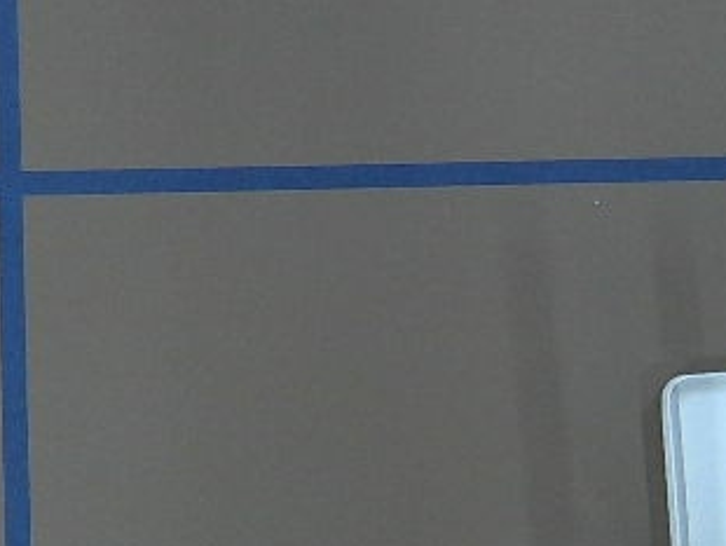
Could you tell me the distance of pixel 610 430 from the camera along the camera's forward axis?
1.505 feet

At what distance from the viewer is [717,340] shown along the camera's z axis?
463 millimetres

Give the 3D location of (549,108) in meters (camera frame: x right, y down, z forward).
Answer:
(0.079, -0.070, 0.464)

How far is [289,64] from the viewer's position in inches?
18.03

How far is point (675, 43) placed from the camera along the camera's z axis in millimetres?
468

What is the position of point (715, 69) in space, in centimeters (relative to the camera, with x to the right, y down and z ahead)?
(15.2, -8.8, 46.9)

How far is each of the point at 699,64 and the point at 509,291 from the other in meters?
0.128

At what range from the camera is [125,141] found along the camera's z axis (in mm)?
453

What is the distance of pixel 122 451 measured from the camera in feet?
1.465

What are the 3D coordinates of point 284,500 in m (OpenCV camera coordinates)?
(-0.032, 0.094, 0.449)

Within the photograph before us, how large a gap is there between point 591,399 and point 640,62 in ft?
0.479

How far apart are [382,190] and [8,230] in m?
0.154

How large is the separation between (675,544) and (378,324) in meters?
0.156

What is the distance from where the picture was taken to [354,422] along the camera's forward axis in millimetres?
453

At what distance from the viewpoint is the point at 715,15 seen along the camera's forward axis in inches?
18.49

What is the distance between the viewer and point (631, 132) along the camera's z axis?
0.465 metres

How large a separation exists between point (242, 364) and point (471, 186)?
0.122m

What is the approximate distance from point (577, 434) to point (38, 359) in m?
0.226
